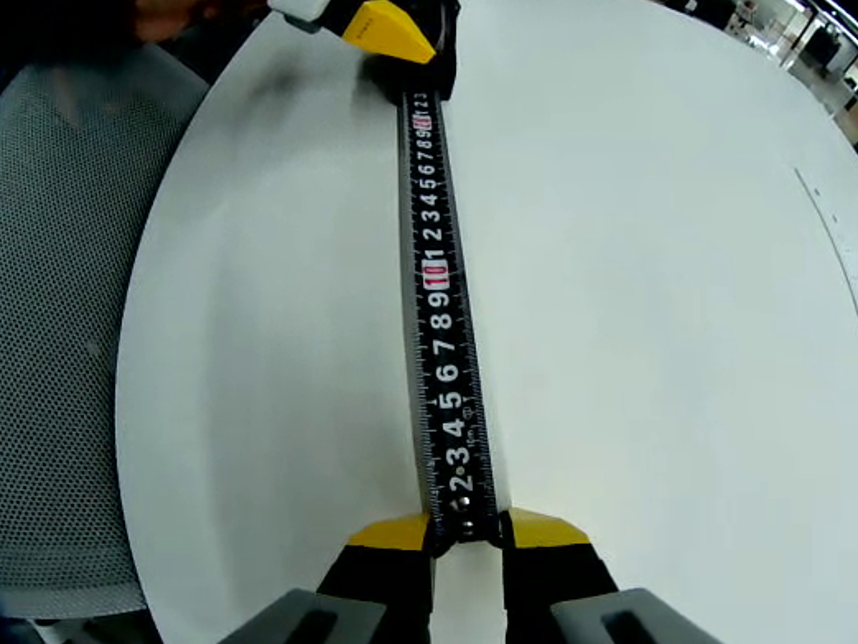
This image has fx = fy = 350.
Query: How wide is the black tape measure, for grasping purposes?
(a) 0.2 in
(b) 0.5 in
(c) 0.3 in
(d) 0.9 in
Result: (d) 0.9 in
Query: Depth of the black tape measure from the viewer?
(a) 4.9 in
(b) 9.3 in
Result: (a) 4.9 in
